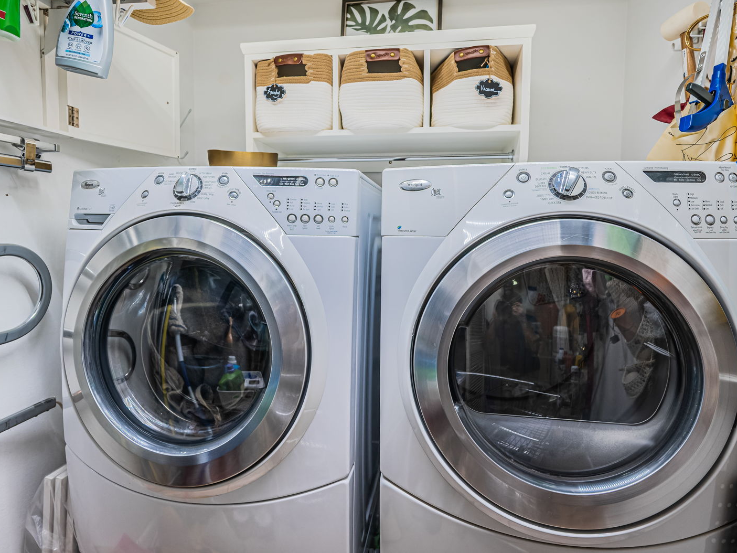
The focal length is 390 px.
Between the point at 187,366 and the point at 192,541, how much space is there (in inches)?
15.0

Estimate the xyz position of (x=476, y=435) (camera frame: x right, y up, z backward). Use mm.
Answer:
(209, -307, -779)

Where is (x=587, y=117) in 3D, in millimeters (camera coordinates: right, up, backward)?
(904, 662, -1616)

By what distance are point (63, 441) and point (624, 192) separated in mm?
1639

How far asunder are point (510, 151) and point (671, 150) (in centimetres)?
62

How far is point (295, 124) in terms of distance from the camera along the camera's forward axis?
1.39m

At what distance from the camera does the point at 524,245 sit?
73 cm

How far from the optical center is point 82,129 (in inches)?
44.2

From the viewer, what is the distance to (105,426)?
2.84 ft

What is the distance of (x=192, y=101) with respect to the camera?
185 cm

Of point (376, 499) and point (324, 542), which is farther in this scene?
point (376, 499)

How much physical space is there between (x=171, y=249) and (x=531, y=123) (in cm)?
150

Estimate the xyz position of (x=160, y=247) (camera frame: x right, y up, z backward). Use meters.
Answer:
(-0.44, 0.06, -0.82)

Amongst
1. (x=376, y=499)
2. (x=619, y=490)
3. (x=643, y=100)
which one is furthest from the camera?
(x=643, y=100)

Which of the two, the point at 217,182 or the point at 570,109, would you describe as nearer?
the point at 217,182

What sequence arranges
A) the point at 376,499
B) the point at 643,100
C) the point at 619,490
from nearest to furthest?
the point at 619,490 → the point at 376,499 → the point at 643,100

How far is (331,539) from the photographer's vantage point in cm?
86

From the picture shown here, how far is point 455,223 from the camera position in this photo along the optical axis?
30.6 inches

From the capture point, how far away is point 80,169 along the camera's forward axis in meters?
1.24

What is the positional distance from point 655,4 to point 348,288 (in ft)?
4.95

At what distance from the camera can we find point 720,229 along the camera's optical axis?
723 mm

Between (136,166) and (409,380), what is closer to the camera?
(409,380)

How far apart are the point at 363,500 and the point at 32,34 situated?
4.89 ft
